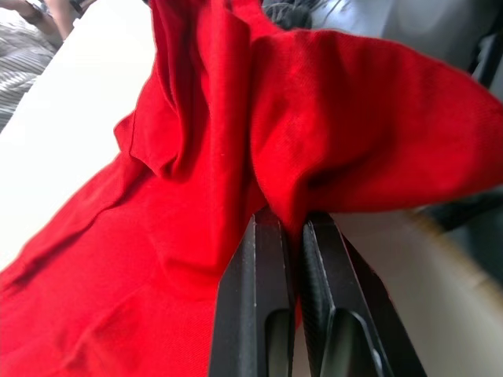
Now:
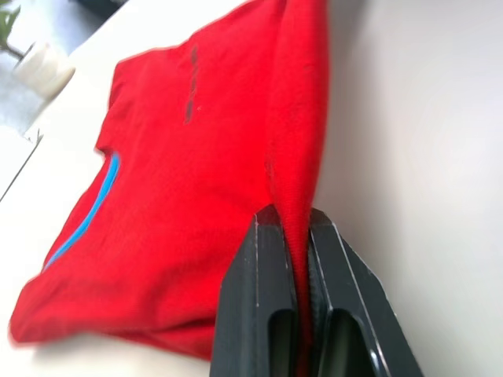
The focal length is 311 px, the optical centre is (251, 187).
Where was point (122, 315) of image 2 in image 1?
out of view
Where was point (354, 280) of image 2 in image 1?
on the gripper
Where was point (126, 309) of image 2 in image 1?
out of view
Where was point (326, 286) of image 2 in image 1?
on the gripper
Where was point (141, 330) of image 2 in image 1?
out of view
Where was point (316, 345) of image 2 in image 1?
on the gripper
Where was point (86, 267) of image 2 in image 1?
out of view
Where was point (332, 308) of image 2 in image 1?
on the gripper
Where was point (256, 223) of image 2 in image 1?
on the gripper
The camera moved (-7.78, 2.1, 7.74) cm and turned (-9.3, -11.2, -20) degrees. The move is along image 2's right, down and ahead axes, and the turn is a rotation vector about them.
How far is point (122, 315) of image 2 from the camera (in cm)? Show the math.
In image 1: out of view, so can't triangulate
Depth by eye ≈ 13.0 cm
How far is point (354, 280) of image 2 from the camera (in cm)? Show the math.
In image 1: it moves with the camera, so can't triangulate
Depth by eye ≈ 6.2 cm
